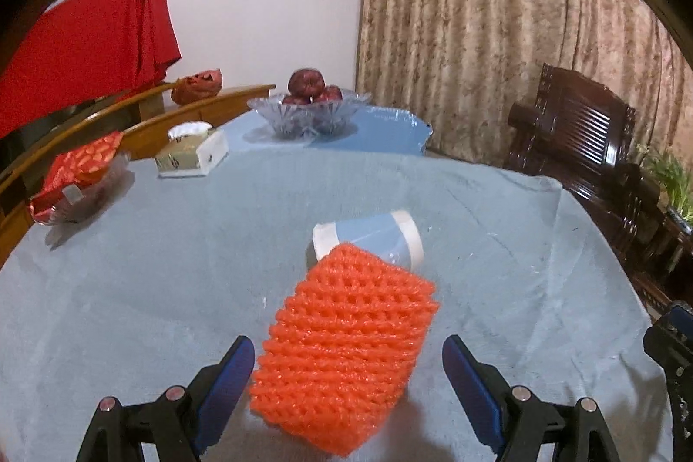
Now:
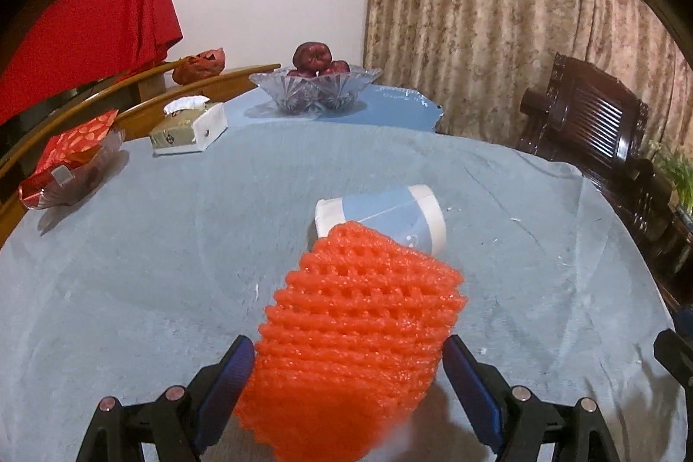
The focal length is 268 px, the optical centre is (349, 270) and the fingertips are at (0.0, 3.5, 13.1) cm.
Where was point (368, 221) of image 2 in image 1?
[359, 242]
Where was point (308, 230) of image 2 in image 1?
[307, 251]
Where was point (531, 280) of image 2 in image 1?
[503, 288]
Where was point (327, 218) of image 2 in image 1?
[324, 240]
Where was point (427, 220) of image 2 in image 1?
[407, 241]
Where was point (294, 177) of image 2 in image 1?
[293, 203]
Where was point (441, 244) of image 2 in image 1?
[419, 261]
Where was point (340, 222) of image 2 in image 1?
[337, 243]
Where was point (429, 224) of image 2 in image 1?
[409, 244]
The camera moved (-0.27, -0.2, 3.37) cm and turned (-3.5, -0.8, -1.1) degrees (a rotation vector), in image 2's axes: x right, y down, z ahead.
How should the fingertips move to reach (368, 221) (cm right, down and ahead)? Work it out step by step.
In image 1: (359, 242)
Lens distortion: small
Without the rotation = (359, 242) rotated by (3.5, 0.8, 1.1) degrees = (364, 226)
Parallax in y = 226 - 221 = 5 px, too small to triangulate
Estimated depth ≈ 15.4 cm
Right of the camera = (x - centre x) · depth / focal length = (368 - 349) · 15.4 / 268 = 1.1 cm
Down from the camera = (y - centre y) · depth / focal length = (221 - 270) · 15.4 / 268 = -2.8 cm
Offset = (right, down, depth) - fingertips = (1.1, -2.8, 15.4) - (0.0, 3.5, 13.1) = (1.1, -6.3, 2.3) cm
Between the fingers? no
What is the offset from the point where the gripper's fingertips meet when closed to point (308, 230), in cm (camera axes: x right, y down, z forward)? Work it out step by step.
In image 1: (307, 251)
Lens distortion: small
Without the rotation = (307, 251) rotated by (3.5, 0.8, 1.1) degrees = (311, 234)
Parallax in y = 234 - 230 = 4 px, too small to triangulate
Estimated depth ≈ 20.3 cm
Right of the camera = (x - centre x) · depth / focal length = (308 - 349) · 20.3 / 268 = -3.1 cm
Down from the camera = (y - centre y) · depth / focal length = (230 - 270) · 20.3 / 268 = -3.0 cm
Offset = (right, down, depth) - fingertips = (-3.1, -3.0, 20.3) - (0.0, 3.5, 13.1) = (-3.1, -6.5, 7.2) cm
Between the fingers? no
